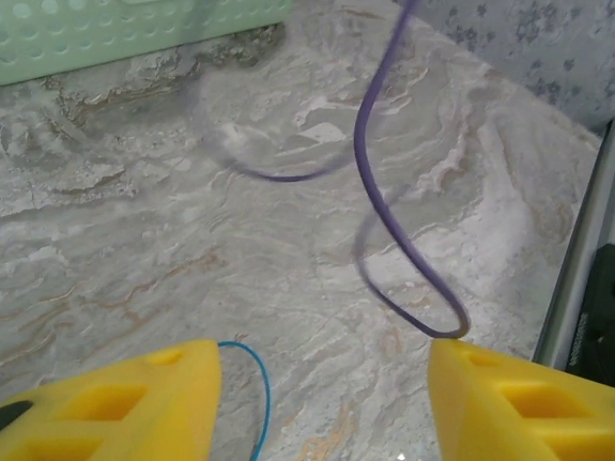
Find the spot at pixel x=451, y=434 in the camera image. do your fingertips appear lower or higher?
Higher.
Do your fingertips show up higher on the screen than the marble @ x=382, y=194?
No.
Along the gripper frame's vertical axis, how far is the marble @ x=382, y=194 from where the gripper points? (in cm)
Down by 5.2 centimetres.
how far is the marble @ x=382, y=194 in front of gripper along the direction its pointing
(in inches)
8.2 inches.
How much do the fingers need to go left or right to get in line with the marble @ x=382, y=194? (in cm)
Right by 4.3 centimetres.
